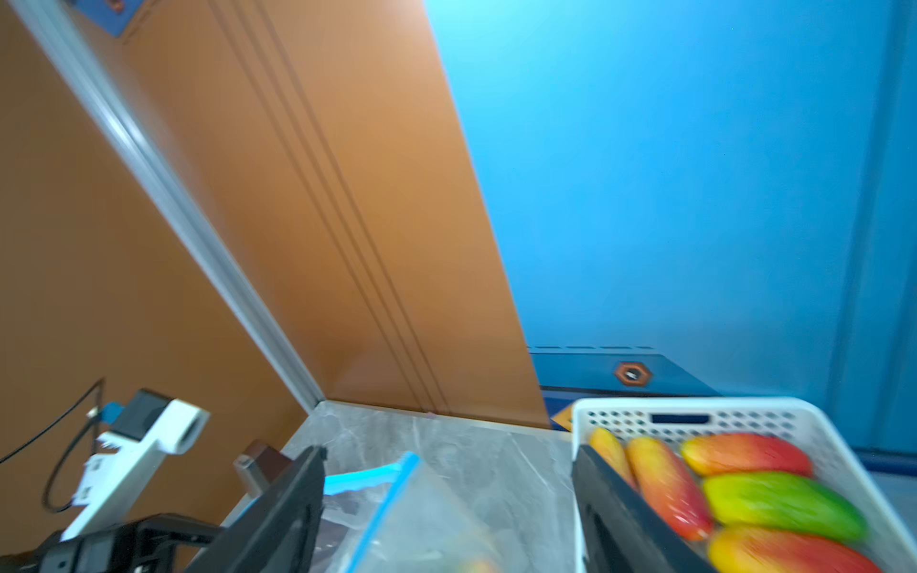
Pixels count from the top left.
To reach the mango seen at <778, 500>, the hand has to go right.
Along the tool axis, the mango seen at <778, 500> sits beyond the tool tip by 14.0 centimetres.
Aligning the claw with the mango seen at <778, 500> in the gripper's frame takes 33.5 centimetres to the right and 24.6 centimetres down.
